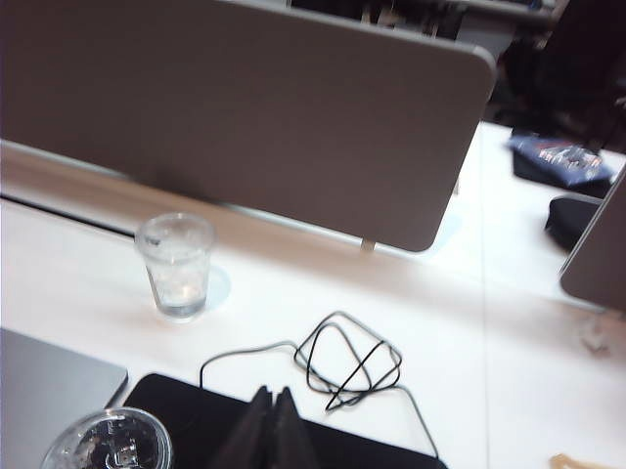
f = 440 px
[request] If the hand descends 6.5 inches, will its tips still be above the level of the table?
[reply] yes
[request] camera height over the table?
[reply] The camera is at 19.0 inches.
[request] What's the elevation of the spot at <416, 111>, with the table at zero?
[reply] Its height is 10.3 inches.
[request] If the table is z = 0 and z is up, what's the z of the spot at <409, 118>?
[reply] Its height is 9.8 inches.
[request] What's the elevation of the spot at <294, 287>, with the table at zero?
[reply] It's 0.0 inches up.
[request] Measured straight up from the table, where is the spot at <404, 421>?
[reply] It's 0.0 inches up.
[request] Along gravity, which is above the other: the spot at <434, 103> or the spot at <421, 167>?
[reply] It's the spot at <434, 103>.
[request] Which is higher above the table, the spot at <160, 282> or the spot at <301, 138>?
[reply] The spot at <301, 138> is higher.
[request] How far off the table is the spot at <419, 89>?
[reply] Its height is 11.5 inches.
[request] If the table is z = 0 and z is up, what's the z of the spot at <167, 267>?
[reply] Its height is 4.2 inches.
